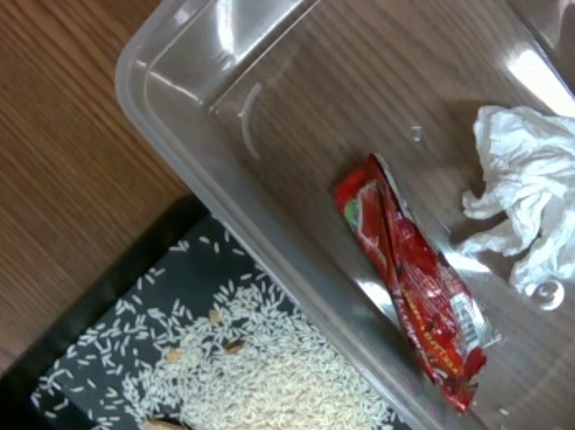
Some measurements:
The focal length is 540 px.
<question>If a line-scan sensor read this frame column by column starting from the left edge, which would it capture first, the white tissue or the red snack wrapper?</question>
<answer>the red snack wrapper</answer>
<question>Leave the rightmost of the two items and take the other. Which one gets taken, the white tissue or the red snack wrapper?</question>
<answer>the red snack wrapper</answer>
